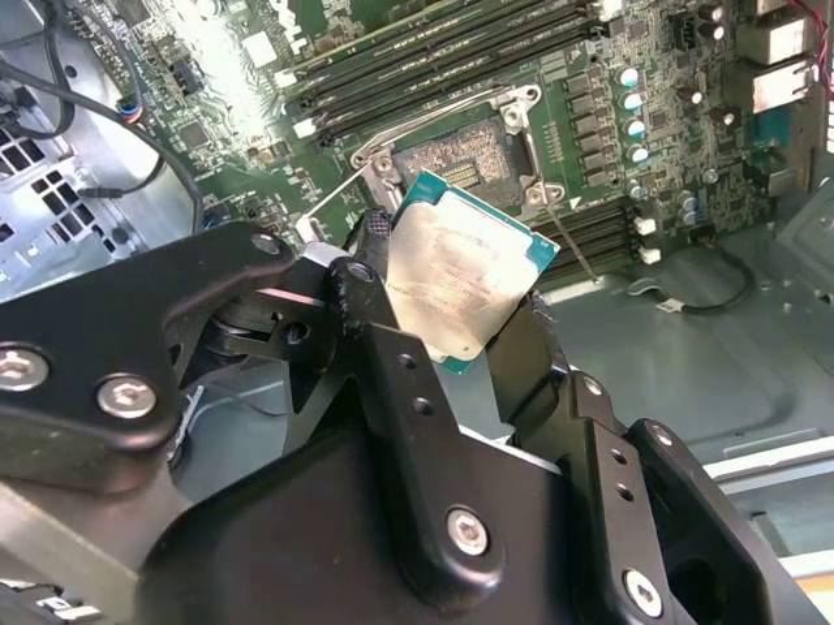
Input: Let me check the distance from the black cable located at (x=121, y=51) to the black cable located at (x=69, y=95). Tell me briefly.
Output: It's about 0.032 m.
